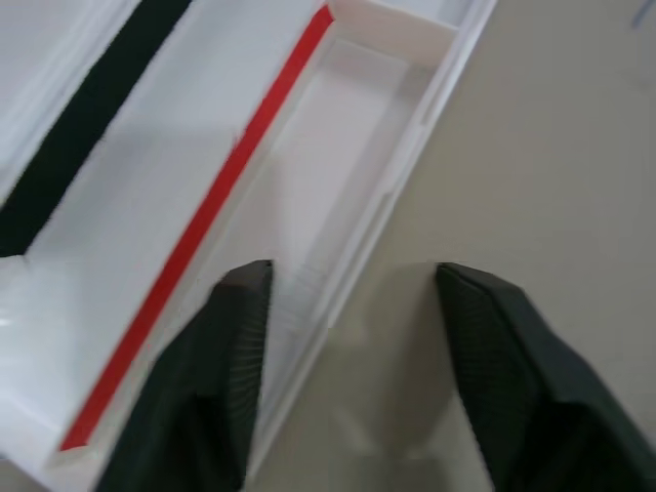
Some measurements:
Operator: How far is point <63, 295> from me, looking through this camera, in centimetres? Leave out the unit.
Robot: 10.5
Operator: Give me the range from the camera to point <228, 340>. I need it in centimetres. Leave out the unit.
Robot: 6.5
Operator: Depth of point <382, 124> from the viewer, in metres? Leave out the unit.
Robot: 0.111
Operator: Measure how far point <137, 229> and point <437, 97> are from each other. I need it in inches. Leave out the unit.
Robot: 3.3
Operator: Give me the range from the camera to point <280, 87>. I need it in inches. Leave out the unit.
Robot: 4.4
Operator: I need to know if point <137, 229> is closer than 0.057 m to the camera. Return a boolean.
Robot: false
